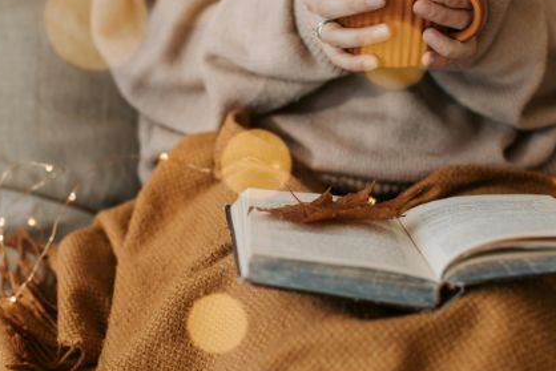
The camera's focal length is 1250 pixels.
Input: Please tell me how long the brown autumn leaf seen at (x=341, y=208) is.
[1] 2.9 centimetres [2] 5.4 centimetres [3] 1.5 centimetres [4] 10.3 centimetres
Output: 4
